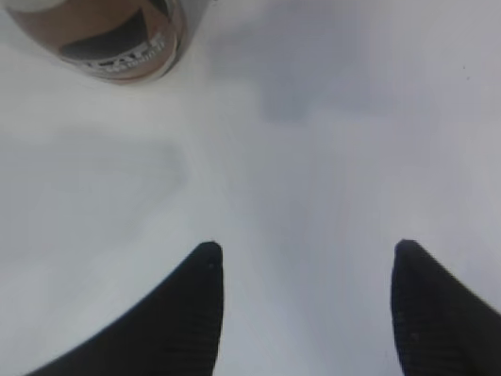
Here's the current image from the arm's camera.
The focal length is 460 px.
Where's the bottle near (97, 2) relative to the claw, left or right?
left
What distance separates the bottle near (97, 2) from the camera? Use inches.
5.5 inches
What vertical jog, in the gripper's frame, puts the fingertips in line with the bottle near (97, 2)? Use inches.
up 2.5 inches
